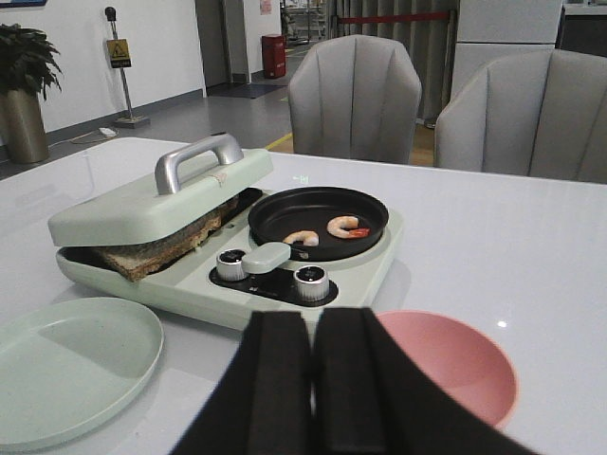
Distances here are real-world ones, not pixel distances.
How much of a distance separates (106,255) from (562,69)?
3.861ft

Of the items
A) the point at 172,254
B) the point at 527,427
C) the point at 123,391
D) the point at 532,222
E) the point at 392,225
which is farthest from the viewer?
the point at 532,222

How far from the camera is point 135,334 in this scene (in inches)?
18.61

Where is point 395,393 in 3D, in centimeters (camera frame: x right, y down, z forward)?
(1.6, 2.9, 7.8)

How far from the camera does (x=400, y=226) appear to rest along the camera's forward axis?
21.90 inches

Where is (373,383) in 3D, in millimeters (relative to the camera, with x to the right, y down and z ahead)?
(13, 31, 87)

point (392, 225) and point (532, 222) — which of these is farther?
point (532, 222)

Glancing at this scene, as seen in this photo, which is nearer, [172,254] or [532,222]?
[172,254]

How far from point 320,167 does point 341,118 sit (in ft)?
3.107

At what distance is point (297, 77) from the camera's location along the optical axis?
1745mm

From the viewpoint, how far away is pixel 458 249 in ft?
2.022

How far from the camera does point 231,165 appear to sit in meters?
0.559

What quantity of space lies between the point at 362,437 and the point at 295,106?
173.6 cm

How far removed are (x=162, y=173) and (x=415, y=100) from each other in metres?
1.341

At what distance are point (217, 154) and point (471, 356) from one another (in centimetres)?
35.2

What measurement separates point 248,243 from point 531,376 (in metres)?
0.305

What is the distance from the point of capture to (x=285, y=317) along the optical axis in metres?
0.107

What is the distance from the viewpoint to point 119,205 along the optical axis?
48.4cm

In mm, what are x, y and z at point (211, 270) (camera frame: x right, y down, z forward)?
(-90, 55, 474)

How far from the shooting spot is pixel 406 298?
1.712 feet

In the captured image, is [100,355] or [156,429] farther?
[100,355]

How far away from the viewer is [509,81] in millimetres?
1225

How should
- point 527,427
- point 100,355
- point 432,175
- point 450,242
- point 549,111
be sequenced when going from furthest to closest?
1. point 549,111
2. point 432,175
3. point 450,242
4. point 100,355
5. point 527,427
